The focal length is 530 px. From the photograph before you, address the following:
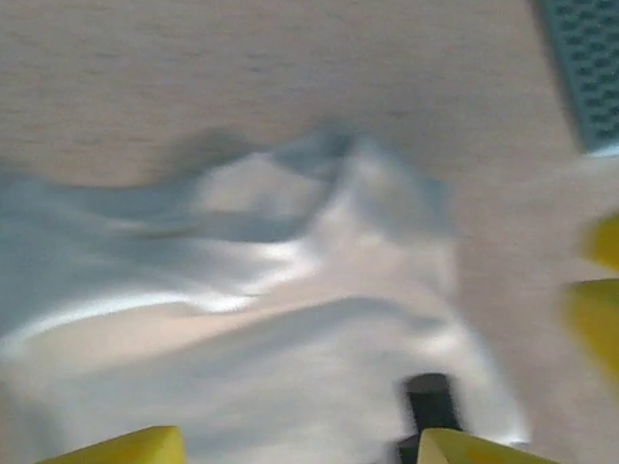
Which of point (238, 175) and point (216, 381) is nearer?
point (216, 381)

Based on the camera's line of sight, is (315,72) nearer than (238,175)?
No

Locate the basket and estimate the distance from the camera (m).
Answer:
(606, 45), 0.467 m

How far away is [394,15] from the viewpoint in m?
0.376

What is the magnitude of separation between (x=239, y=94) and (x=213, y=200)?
7.4cm

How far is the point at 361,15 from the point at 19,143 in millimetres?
236

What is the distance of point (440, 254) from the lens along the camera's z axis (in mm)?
267

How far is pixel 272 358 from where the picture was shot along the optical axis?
19.9cm

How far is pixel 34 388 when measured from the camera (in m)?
0.160

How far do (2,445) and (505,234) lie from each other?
339 millimetres

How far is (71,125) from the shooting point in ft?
0.731

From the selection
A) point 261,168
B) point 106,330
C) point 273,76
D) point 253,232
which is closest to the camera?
point 106,330

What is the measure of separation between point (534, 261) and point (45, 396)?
355 mm

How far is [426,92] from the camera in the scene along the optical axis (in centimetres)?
37.7

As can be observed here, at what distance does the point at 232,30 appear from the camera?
0.288 metres

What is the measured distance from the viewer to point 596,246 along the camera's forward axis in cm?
20.9

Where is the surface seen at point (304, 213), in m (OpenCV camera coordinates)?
(-0.002, -0.008, 0.246)

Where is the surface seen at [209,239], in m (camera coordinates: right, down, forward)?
(-0.038, 0.003, 0.202)

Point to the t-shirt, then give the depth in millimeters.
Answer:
(253, 331), 201 millimeters
